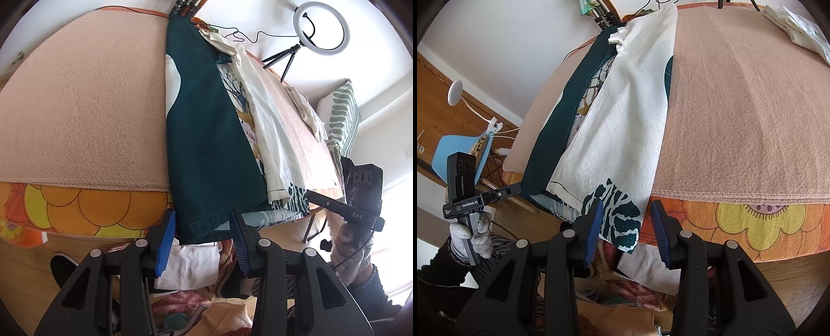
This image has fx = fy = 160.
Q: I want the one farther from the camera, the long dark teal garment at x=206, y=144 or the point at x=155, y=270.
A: The long dark teal garment at x=206, y=144
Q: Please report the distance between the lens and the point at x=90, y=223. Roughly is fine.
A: 89 mm
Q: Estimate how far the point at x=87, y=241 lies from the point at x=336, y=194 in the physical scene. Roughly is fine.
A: 714 mm
